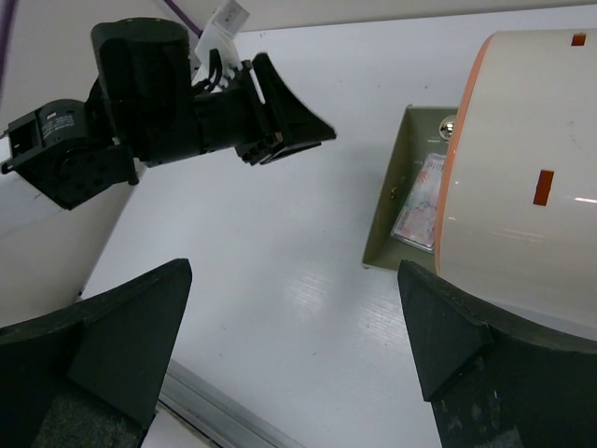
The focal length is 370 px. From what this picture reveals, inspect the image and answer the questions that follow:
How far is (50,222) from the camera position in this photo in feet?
2.467

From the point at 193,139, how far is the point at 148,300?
224 millimetres

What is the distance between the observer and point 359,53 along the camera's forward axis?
0.677 m

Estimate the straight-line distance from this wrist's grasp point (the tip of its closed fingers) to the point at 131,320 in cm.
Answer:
6.5

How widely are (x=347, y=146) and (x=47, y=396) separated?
0.572 metres

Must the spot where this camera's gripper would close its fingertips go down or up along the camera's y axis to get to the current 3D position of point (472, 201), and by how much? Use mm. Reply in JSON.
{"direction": "up", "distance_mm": 33}

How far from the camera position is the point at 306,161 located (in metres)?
0.634

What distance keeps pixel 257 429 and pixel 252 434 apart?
0.42 inches

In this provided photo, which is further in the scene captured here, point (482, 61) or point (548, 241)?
point (482, 61)

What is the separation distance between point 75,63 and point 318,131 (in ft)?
2.094

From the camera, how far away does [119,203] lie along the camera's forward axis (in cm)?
86.1

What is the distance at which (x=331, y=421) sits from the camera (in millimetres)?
457

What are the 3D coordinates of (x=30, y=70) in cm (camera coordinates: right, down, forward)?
(-51.7, -28.2, 67.7)

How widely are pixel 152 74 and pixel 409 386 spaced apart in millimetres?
420

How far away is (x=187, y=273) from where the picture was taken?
14.8 centimetres

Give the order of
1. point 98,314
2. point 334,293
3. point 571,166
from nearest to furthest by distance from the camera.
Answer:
point 98,314
point 571,166
point 334,293

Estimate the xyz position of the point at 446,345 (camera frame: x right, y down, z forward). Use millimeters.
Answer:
(37, 33, 97)

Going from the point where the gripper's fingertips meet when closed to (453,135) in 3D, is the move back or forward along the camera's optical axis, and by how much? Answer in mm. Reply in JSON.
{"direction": "forward", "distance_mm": 107}

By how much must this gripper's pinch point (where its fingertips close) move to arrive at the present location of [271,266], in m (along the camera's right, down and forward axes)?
(-0.050, 0.053, 0.435)

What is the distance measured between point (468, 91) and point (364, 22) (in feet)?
1.737

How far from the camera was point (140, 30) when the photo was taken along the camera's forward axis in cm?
26.5

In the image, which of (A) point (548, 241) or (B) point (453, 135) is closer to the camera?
(A) point (548, 241)

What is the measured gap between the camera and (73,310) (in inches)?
3.57

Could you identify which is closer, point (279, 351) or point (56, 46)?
point (279, 351)

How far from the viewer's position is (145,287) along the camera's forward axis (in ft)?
0.362

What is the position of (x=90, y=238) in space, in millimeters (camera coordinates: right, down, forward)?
(-490, 38, 820)

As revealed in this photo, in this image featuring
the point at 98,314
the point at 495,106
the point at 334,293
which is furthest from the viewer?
the point at 334,293
